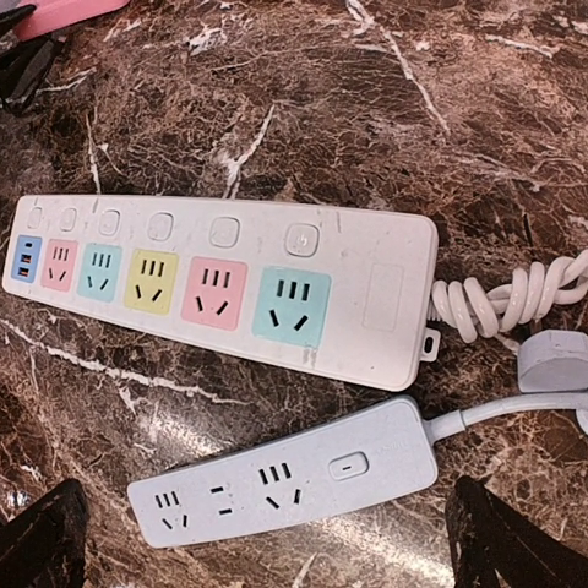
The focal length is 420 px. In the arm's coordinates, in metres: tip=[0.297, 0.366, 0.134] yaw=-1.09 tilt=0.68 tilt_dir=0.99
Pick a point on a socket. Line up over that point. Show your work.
Socket: pixel (368, 458)
Spot straight below the gripper: (344, 435)
Error right in the picture: about 0.011 m
Error up in the picture: about -0.010 m
Picture right, in the arm's axes = (cos(yaw), sin(yaw)) = (cos(-1.09), sin(-1.09)) = (0.462, -0.887)
Picture up, in the arm's axes = (-sin(yaw), cos(yaw)) = (0.887, 0.462)
Move = error right * picture right + error up * picture up = 0.011 * (0.462, -0.887) + (-0.010) * (0.887, 0.462) = (-0.004, -0.014) m
New position = tip + move = (0.297, 0.366) + (-0.004, -0.014) = (0.293, 0.352) m
Length of the move = sqrt((-0.004)^2 + (-0.014)^2) = 0.015 m
Lined up already (within 0.02 m)? 0.015 < 0.02, so yes
